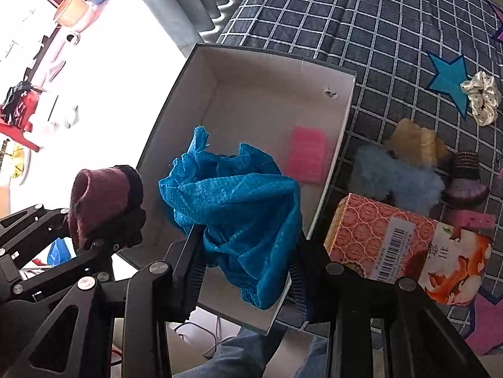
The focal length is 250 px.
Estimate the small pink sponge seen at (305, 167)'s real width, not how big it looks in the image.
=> 1.8 in
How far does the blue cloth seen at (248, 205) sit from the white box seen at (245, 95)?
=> 11.5 in
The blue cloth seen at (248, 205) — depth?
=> 3.5 in
